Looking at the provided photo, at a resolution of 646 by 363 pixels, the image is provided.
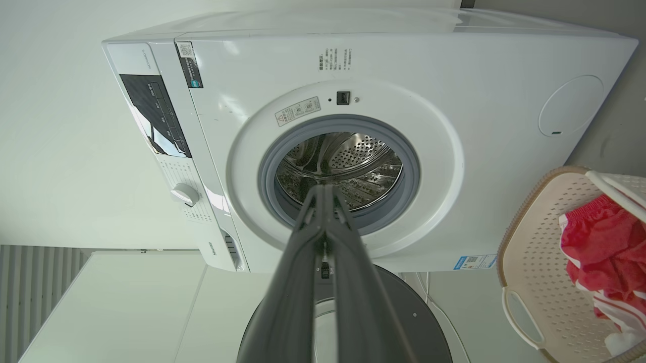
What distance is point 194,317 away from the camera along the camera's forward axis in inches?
49.71

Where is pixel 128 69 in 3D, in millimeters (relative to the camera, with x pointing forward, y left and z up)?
(387, 300, 171)

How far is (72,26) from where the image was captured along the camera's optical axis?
0.869 metres

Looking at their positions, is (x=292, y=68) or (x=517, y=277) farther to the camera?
(x=517, y=277)

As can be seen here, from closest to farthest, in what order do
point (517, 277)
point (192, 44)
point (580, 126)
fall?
point (192, 44), point (580, 126), point (517, 277)

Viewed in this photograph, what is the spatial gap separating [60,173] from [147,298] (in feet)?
2.695

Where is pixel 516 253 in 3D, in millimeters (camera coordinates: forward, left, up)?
(507, -408, -159)

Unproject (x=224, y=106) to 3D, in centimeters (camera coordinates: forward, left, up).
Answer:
(41.1, 15.7, 11.7)

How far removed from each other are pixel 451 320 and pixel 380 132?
996 millimetres

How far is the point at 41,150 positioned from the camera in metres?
1.210

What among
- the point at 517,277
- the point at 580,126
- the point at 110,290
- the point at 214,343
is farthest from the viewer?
the point at 110,290

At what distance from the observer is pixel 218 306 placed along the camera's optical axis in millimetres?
1306

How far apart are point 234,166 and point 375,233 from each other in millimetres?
379

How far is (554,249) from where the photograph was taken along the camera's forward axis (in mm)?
495

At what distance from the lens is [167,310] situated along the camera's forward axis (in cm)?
130.2

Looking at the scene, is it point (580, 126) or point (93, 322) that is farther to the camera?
point (93, 322)

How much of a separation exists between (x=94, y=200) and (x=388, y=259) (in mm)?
1672

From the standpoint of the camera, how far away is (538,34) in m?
0.346

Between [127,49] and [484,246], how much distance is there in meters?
0.856

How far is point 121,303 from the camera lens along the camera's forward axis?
1354 millimetres

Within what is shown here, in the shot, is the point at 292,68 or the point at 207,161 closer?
the point at 292,68

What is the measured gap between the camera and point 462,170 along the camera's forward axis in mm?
490

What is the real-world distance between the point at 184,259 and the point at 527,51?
1.876 meters
